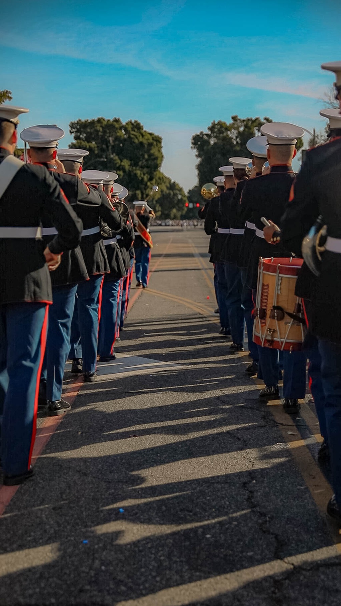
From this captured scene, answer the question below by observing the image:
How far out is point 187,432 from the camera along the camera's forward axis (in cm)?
518

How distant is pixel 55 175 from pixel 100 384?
7.04 feet

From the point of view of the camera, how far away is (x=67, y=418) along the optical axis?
5.62 m

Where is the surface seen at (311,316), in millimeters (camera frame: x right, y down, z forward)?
(761, 71, 3752)

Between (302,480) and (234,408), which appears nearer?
(302,480)

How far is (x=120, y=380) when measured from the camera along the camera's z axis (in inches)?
273

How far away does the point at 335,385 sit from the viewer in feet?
12.0

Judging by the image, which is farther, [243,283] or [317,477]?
[243,283]

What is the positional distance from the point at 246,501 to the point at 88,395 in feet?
8.90

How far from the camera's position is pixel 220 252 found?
29.5 feet

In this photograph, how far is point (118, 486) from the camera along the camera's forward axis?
13.5 ft

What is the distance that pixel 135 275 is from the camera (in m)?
21.0

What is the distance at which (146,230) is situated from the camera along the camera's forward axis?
14344mm

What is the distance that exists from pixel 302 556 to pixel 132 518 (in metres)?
0.91

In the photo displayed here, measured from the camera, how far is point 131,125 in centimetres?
7844

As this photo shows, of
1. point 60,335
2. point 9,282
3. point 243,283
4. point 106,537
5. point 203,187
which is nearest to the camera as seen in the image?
point 106,537

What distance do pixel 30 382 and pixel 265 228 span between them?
71.7 inches

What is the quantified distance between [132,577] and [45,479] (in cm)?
130

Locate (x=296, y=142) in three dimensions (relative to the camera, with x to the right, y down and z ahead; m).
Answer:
(1.03, -1.31, 5.69)

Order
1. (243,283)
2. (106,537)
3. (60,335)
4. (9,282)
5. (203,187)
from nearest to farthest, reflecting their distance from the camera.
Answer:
(106,537) → (9,282) → (60,335) → (243,283) → (203,187)

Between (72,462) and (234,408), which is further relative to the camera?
(234,408)

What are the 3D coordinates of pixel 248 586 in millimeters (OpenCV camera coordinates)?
(340, 1234, 3027)

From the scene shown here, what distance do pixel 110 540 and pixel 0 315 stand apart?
1.54m
